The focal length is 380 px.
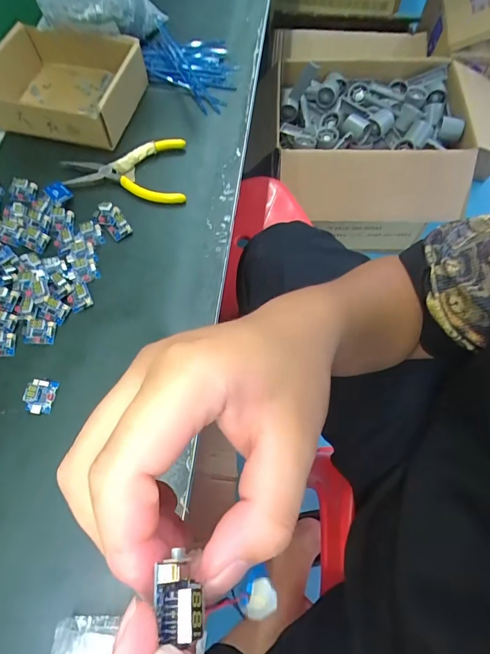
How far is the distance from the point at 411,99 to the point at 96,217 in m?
1.020

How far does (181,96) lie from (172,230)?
23.4cm

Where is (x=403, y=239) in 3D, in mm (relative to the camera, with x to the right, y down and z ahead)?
(535, -295, 1284)

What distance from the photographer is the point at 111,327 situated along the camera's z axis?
380 mm

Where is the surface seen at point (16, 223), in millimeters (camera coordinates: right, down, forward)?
(-254, -115, 423)

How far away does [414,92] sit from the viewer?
106.6 cm

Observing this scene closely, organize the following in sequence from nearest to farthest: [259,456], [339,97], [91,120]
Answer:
[259,456] → [91,120] → [339,97]

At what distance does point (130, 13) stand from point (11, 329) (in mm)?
427

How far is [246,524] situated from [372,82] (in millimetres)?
1248

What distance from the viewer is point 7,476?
325 mm

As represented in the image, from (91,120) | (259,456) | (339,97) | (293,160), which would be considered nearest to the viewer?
(259,456)

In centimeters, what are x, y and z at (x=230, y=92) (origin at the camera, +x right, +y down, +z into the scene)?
(-2.1, -32.9, 53.6)

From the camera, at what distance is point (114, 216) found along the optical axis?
1.397 ft

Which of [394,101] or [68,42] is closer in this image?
[68,42]

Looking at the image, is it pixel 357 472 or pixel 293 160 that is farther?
pixel 293 160

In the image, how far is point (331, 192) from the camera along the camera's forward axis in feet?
3.339

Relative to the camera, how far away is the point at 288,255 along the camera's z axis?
48.0 centimetres

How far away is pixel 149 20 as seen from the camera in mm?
553

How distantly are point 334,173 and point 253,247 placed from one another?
1.990ft

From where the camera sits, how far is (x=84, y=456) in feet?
0.433

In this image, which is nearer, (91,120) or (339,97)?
(91,120)

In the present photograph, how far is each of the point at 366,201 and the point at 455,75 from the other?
0.449m

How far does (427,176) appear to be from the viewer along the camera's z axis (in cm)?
99.2
